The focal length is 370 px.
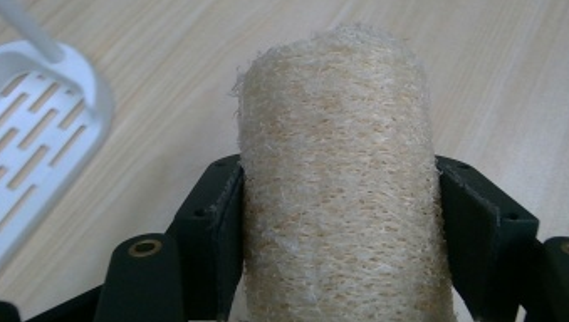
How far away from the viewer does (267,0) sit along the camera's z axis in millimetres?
192

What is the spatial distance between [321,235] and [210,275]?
0.023m

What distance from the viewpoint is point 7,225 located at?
0.501 ft

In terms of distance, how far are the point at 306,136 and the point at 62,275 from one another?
5.25 inches

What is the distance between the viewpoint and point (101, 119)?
6.43 inches

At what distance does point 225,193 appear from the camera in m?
0.074

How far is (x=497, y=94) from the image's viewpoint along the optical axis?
168 mm

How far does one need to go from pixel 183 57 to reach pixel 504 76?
0.516 feet

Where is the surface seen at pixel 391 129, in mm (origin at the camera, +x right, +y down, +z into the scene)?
(20, -6, 65)

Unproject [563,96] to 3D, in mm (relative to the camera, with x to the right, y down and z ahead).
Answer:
(134, -31, 166)

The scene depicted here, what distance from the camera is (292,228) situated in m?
0.063

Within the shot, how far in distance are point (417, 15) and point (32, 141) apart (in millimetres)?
194

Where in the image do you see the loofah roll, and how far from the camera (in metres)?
(339,185), 0.062 metres

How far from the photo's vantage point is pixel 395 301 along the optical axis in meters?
0.058

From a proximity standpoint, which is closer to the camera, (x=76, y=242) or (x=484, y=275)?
(x=484, y=275)

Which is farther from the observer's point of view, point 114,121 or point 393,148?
point 114,121

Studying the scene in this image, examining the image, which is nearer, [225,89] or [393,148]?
[393,148]

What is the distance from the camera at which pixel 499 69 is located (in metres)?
0.173
